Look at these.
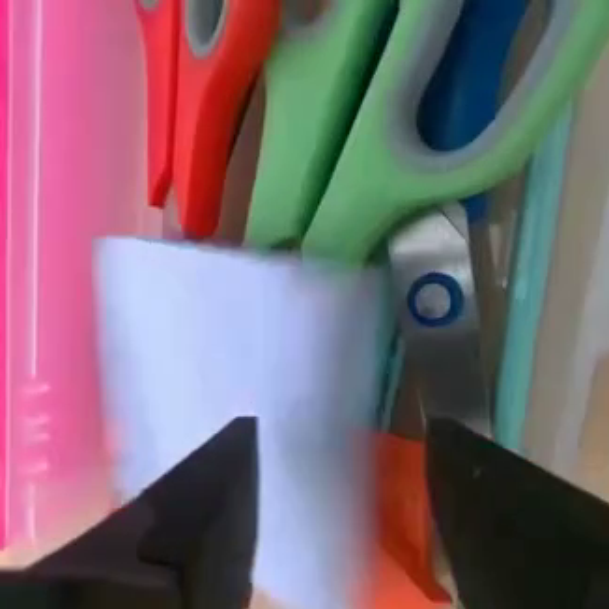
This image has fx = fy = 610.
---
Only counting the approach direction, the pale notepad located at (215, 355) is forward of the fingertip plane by 2 cm.
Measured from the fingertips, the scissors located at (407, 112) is 6 cm away.
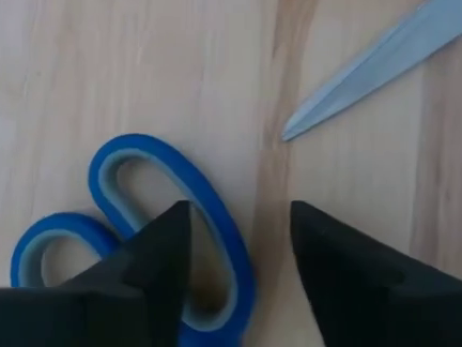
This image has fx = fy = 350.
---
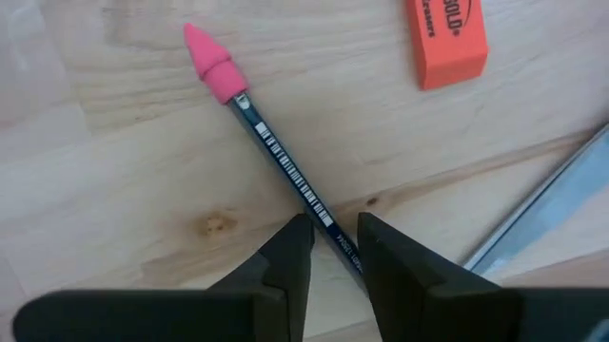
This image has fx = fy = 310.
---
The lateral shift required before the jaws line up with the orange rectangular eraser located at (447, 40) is 3 cm right.
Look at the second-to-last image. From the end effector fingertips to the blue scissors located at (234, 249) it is 1 cm.
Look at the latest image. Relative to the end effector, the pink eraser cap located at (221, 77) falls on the left.
